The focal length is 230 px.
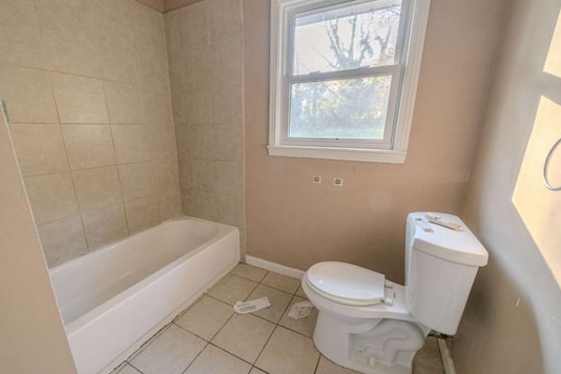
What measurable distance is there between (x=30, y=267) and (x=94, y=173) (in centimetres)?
129

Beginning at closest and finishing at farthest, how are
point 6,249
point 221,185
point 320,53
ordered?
point 6,249, point 320,53, point 221,185

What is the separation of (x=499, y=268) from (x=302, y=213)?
43.3 inches

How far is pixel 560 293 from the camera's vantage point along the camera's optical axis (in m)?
0.63

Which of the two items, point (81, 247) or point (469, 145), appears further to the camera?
point (81, 247)

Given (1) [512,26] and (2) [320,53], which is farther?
(2) [320,53]

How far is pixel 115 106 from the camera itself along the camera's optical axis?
169 centimetres

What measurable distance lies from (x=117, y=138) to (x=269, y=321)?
1.73 metres

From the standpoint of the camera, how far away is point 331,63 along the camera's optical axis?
155 centimetres

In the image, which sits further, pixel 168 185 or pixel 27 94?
pixel 168 185

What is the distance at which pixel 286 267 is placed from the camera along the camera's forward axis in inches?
76.1

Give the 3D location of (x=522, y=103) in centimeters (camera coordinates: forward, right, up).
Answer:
(94, 94, 32)

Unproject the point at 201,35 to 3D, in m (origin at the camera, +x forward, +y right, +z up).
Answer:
(1.80, -0.61, 1.16)

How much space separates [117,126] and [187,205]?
2.96 ft

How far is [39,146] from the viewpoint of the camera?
133 centimetres

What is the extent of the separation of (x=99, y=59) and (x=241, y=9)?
1.03 meters

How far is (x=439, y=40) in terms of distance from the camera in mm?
1248

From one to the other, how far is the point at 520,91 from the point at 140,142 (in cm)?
230

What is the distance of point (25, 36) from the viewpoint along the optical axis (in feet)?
4.10

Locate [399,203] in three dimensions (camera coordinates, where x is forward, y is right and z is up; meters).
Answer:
(1.47, 0.74, -0.11)

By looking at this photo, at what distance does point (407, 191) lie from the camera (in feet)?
4.73

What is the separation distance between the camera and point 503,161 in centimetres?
101

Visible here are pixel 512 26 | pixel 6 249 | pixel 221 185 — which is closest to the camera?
pixel 6 249
